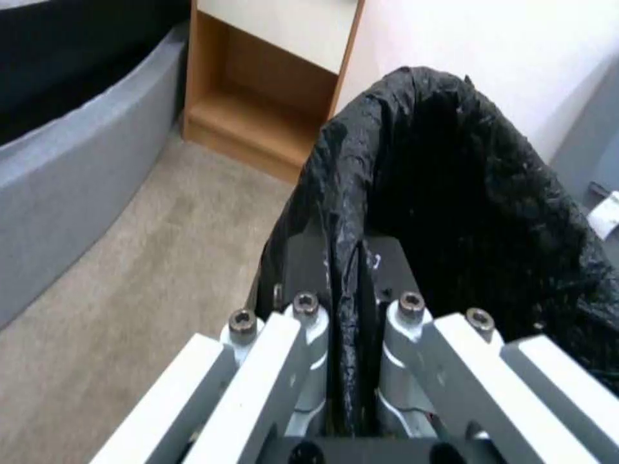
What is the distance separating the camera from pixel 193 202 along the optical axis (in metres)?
0.76

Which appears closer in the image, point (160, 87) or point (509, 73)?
point (160, 87)

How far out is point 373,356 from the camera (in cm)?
9.5

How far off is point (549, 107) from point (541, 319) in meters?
1.12

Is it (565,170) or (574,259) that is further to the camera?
(565,170)

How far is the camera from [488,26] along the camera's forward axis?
3.275ft

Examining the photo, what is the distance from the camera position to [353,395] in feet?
0.31

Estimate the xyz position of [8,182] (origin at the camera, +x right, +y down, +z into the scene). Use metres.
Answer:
(-0.389, -0.047, 0.399)

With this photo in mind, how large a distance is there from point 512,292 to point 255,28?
0.72m

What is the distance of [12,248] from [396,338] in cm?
55.3

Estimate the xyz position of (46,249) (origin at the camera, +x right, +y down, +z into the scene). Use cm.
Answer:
(-41.1, 2.2, 48.3)

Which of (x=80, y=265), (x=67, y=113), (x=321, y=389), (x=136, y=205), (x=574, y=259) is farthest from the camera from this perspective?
(x=136, y=205)

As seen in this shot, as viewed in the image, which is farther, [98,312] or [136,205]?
[136,205]

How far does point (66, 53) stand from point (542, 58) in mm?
1271

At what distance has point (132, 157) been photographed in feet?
2.12

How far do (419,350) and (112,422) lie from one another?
0.49 meters

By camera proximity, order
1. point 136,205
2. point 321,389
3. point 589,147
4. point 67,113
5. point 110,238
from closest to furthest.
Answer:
point 321,389 → point 67,113 → point 110,238 → point 136,205 → point 589,147

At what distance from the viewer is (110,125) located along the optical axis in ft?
1.80

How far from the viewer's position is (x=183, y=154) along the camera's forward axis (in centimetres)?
86.0

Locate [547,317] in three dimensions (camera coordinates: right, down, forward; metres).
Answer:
(0.180, 0.049, 0.239)

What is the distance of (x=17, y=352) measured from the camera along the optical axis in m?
0.44

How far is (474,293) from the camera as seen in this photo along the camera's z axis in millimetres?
264

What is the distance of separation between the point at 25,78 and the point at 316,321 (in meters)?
0.55
